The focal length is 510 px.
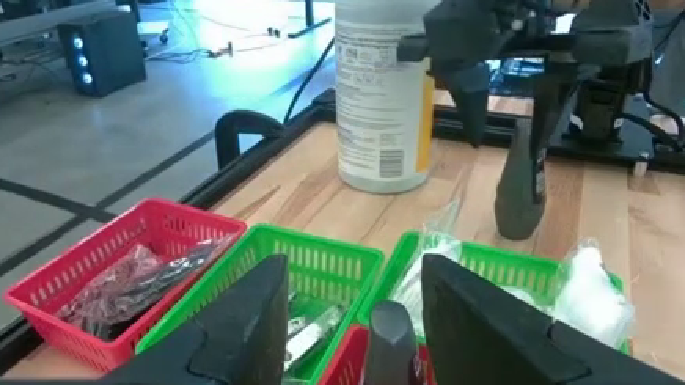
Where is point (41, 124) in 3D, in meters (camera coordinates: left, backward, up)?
(1.878, -3.053, 0.421)

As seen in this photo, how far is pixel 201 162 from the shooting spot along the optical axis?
8.374 ft

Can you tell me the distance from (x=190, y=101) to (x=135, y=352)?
325.3 cm

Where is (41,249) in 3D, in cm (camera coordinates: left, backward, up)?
(118.5, -193.4, -22.3)

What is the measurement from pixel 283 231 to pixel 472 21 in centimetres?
20.9

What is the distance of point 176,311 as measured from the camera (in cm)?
32.9

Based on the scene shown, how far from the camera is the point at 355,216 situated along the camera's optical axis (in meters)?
0.532

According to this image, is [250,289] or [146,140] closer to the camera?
[250,289]

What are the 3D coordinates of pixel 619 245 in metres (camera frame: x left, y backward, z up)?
(-0.253, -0.479, -0.049)

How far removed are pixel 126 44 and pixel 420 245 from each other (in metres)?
3.755

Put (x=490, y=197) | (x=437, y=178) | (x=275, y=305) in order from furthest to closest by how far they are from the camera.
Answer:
(x=437, y=178), (x=490, y=197), (x=275, y=305)

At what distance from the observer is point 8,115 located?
10.476ft

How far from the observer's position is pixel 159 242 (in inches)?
18.21

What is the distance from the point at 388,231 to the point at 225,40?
173.14 inches

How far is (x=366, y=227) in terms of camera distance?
0.514 metres

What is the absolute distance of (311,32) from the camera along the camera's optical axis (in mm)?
4708

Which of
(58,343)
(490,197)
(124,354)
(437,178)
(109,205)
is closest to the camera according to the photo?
(124,354)

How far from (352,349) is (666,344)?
23.6cm

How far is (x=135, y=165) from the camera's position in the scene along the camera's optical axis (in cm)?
253.6

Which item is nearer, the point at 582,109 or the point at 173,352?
the point at 173,352

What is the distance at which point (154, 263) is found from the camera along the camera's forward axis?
17.11 inches

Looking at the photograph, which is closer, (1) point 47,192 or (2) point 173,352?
(2) point 173,352

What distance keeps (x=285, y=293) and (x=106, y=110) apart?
11.660 ft
